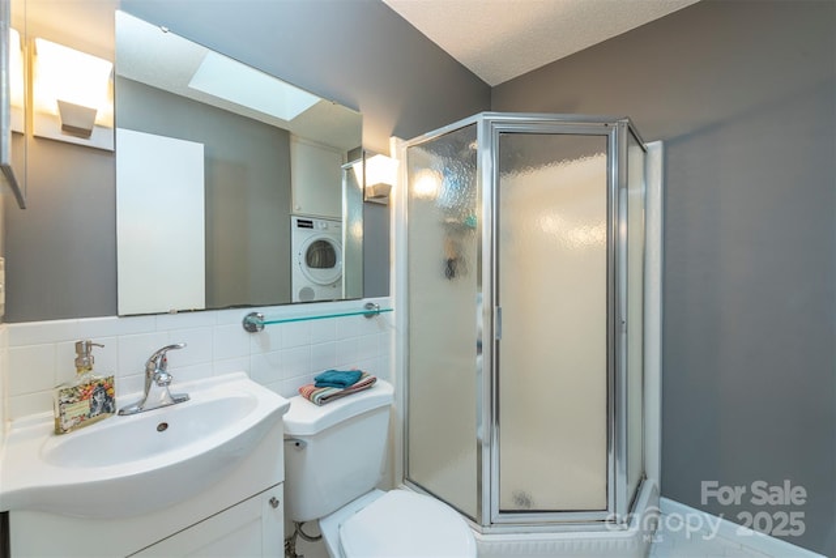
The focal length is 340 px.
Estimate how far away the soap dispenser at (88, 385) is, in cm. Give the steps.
Endpoints: (84, 340), (83, 427)
Real size ≈ 22.1 cm
Apparent size = √((84 - 83)² + (427 - 340)²) = 87 px
Depth = focal length × real size / apparent size = 340 × 22.1 / 87 = 86.4 cm
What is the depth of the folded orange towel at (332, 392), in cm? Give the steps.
Endpoints: (302, 397), (377, 379)
Real size ≈ 28.8 cm
Apparent size = √((377 - 302)² + (397 - 379)²) = 77 px
Depth = focal length × real size / apparent size = 340 × 28.8 / 77 = 127.2 cm
